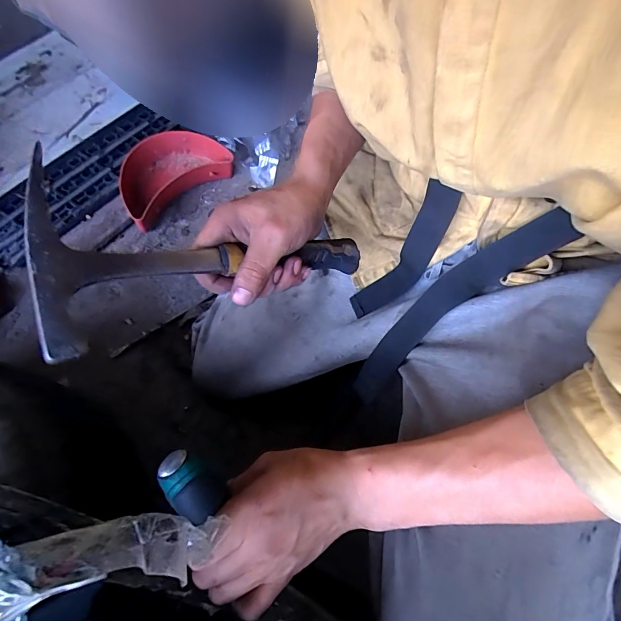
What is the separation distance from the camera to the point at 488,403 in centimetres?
29.3

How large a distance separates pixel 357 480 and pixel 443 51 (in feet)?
0.872

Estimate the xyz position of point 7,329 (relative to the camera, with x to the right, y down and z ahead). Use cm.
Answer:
(-57.2, 3.7, 70.4)

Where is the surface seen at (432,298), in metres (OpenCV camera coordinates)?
(0.120, -0.012, 0.367)

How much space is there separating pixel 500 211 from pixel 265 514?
1.002ft

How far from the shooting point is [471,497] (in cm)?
23.0

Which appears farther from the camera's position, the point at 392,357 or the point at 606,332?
the point at 392,357

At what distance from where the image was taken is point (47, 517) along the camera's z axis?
33.7 centimetres

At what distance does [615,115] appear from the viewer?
0.533 feet

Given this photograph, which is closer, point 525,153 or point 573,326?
point 525,153

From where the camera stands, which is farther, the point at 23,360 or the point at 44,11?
the point at 44,11

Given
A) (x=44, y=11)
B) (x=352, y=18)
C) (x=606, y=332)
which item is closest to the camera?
(x=606, y=332)

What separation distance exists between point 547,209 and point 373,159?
19.2cm

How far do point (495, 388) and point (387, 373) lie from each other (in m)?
0.135

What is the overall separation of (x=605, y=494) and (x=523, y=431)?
0.047 m

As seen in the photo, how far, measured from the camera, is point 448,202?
0.343 meters

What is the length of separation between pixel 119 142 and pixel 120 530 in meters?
0.939

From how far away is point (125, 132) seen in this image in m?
0.886

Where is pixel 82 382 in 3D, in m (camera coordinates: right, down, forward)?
(-0.407, 0.129, 0.667)

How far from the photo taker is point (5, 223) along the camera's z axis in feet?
2.499

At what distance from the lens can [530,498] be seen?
21.6 centimetres

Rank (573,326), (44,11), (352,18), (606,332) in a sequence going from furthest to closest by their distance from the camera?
1. (44,11)
2. (573,326)
3. (352,18)
4. (606,332)

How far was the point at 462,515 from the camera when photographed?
238 mm
